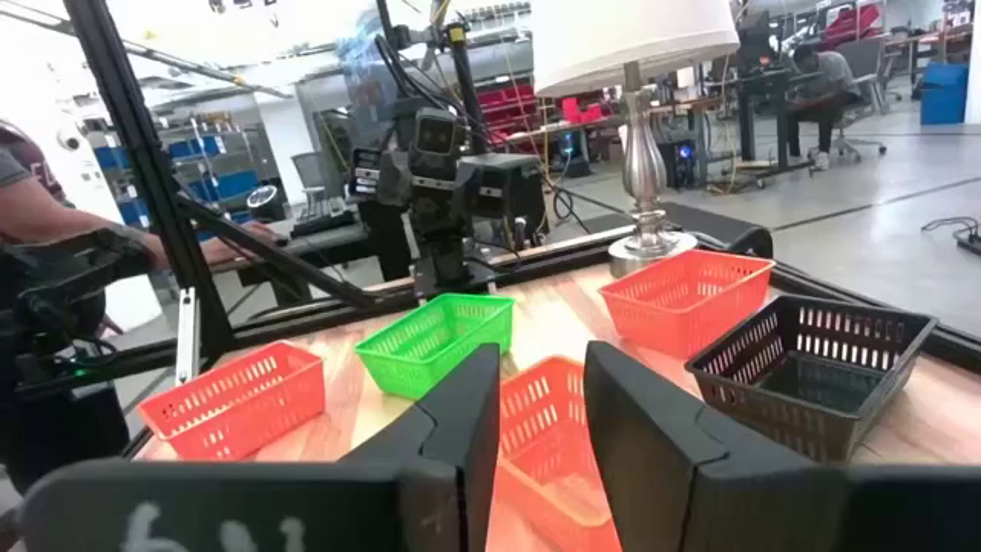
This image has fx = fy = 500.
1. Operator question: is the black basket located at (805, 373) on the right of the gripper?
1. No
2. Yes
2.
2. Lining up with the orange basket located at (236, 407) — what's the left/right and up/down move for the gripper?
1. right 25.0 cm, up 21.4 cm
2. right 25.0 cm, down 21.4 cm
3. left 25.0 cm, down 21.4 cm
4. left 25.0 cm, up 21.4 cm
3.
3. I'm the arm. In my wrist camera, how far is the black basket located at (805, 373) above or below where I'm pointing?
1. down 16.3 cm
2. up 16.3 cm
1.
